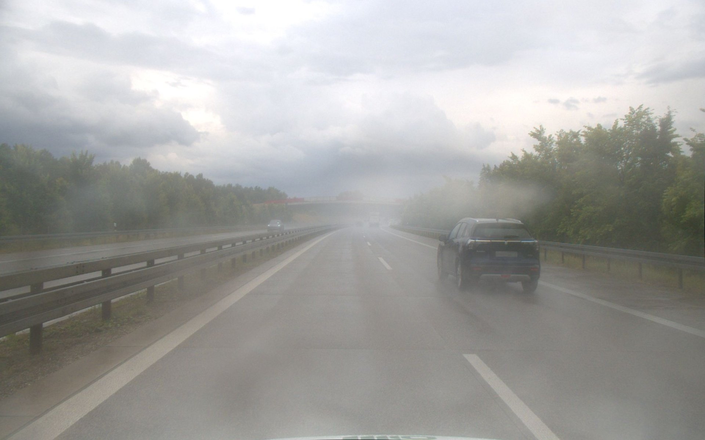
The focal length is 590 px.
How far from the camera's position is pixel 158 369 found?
6.03 meters

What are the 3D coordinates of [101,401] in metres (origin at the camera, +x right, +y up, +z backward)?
(-2.14, -1.47, -4.95)

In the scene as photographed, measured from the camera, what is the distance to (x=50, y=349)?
694 centimetres

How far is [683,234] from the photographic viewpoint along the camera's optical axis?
19.4 m

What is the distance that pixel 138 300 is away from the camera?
1174 centimetres

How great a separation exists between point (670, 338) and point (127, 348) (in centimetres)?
681

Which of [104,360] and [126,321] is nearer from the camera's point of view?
[104,360]

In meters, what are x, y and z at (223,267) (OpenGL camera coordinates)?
(-3.77, -1.37, -16.54)

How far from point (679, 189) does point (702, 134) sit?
1820 mm

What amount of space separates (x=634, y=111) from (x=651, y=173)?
328cm

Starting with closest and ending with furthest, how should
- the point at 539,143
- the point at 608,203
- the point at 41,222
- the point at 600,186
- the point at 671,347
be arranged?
the point at 671,347, the point at 608,203, the point at 600,186, the point at 539,143, the point at 41,222

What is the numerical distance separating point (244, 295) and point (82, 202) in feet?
117

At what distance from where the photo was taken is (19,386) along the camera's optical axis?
556 centimetres

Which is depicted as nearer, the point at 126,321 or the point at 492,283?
the point at 126,321

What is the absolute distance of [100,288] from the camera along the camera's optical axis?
25.3 ft

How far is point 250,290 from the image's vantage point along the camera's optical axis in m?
12.7

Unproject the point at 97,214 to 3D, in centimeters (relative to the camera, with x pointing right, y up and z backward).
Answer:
(-1984, 16, -4512)

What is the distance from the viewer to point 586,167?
92.7 feet

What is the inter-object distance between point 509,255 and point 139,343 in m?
6.77

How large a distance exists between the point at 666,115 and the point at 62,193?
3691 cm

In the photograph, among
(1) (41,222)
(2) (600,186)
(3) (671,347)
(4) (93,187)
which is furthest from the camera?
(4) (93,187)

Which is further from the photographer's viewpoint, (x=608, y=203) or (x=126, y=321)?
(x=608, y=203)

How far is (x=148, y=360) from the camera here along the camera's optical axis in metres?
6.48
